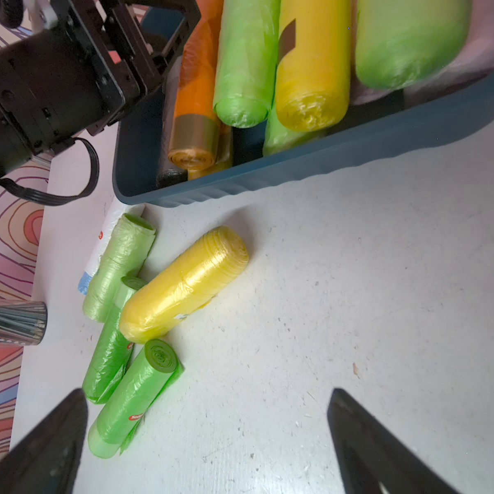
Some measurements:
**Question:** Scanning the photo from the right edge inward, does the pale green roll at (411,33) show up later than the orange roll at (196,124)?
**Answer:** No.

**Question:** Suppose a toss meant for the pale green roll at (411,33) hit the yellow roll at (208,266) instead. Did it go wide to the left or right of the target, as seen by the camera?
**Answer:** Left.

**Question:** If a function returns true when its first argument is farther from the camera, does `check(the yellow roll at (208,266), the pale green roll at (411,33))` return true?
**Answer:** Yes.

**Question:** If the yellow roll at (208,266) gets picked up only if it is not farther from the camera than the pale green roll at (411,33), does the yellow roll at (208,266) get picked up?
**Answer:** No.

